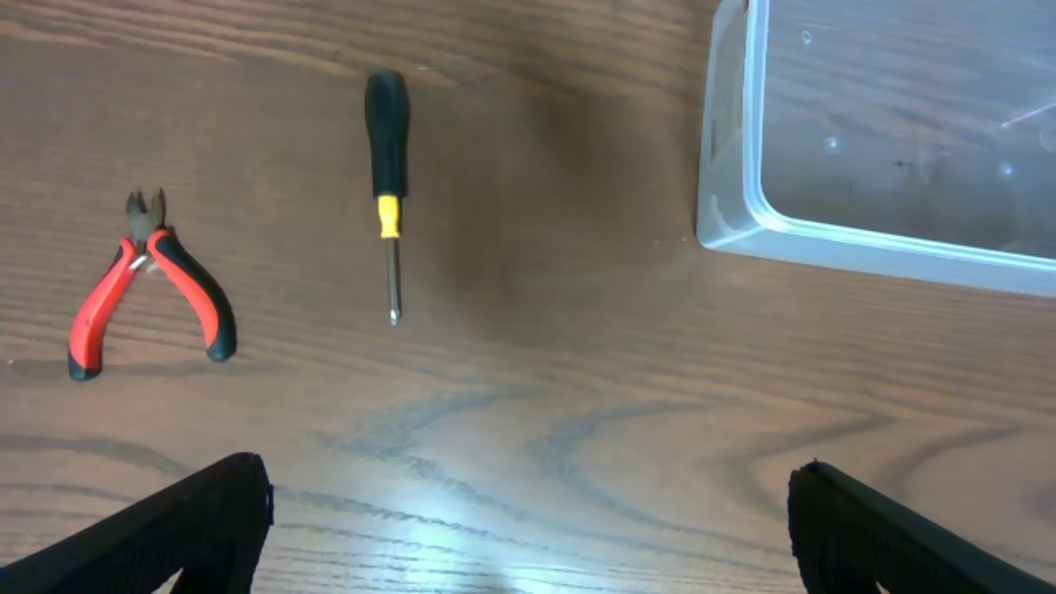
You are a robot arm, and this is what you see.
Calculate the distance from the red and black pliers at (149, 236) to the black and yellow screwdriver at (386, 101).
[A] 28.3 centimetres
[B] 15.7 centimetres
B

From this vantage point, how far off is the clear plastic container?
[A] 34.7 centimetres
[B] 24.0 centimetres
A

